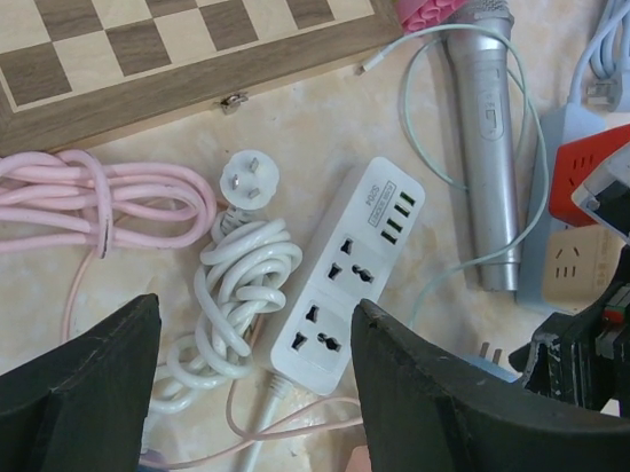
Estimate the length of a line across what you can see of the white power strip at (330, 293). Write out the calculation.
True size ≈ 15.8 cm
Edges: (289, 379), (394, 165)
Size in the image = √((394 - 289)² + (379 - 165)²) = 238 px
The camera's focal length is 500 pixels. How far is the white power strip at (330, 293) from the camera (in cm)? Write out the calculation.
Distance = focal length × true size / size in the image = 500 × 15.8 / 238 = 33.2 cm
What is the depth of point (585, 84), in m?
0.45
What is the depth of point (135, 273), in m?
0.30
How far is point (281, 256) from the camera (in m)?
0.29
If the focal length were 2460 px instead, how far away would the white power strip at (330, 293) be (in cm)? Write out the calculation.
Distance = focal length × true size / size in the image = 2460 × 15.8 / 238 = 163.3 cm
